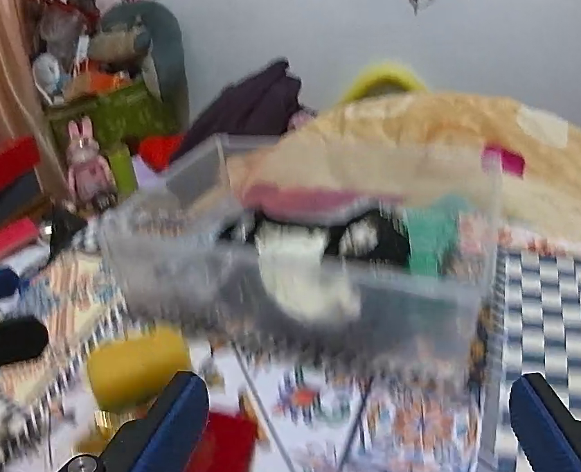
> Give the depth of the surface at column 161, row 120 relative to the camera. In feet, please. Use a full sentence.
The surface at column 161, row 120 lies at roughly 5.9 feet from the camera.
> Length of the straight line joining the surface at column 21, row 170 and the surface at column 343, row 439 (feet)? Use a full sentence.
The distance separating the surface at column 21, row 170 and the surface at column 343, row 439 is roughly 4.1 feet.
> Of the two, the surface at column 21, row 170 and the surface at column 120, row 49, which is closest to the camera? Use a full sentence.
The surface at column 21, row 170 and the surface at column 120, row 49 differ in depth, and the closer of them is the surface at column 21, row 170.
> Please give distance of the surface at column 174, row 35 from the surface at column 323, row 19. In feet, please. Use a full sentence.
Measured in 3D, the distance from the surface at column 174, row 35 to the surface at column 323, row 19 is 2.1 feet.
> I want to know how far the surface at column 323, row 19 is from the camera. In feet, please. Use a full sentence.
The camera is separated from the surface at column 323, row 19 by 5.0 feet.
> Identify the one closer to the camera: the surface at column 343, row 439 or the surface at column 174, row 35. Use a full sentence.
Weighing the surface at column 343, row 439 against the surface at column 174, row 35 for camera distance, the nearer is the surface at column 343, row 439.
